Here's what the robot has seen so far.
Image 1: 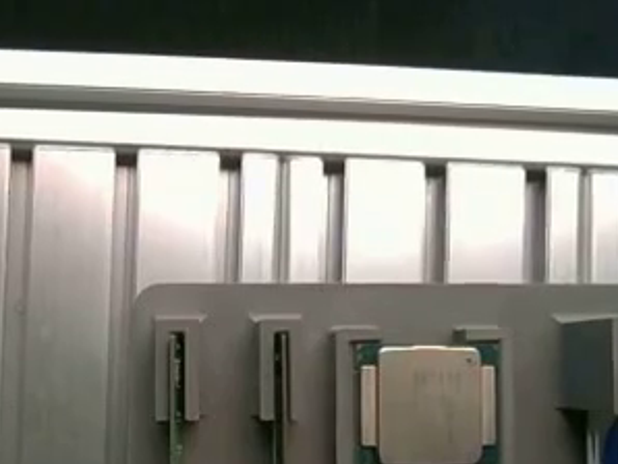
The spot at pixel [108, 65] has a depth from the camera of 318 mm.
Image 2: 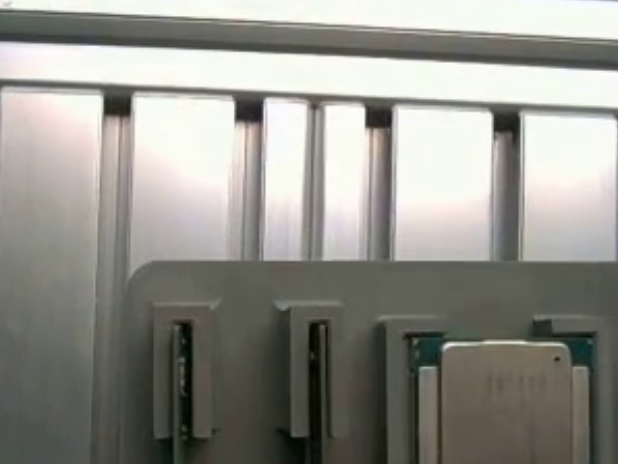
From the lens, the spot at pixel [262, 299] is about 239 mm away.
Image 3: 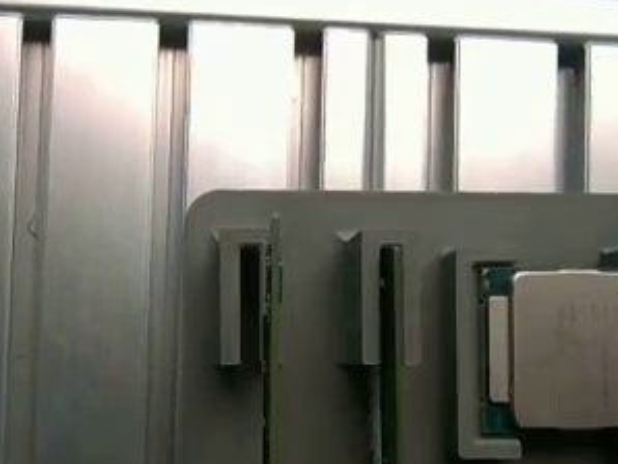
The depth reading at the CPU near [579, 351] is 225 mm.
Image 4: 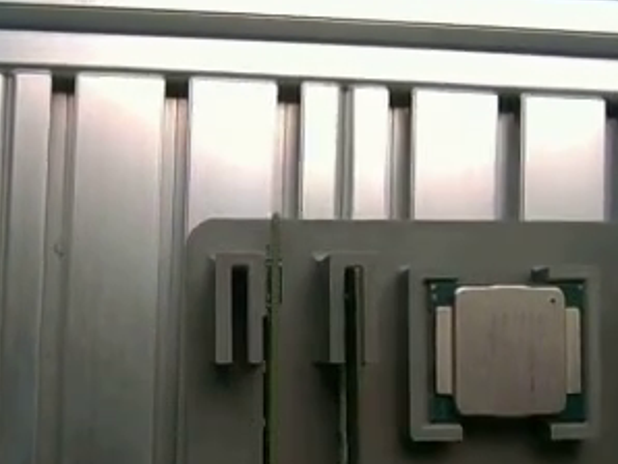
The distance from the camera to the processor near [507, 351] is 273 mm.
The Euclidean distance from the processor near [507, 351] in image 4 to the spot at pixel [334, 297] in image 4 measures 61 mm.
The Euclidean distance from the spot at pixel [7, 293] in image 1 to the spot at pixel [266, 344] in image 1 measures 103 mm.
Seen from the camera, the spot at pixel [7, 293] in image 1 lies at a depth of 300 mm.
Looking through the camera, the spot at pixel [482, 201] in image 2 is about 260 mm away.
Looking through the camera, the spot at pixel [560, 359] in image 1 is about 316 mm away.
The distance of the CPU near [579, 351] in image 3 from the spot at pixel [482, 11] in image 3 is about 107 mm.
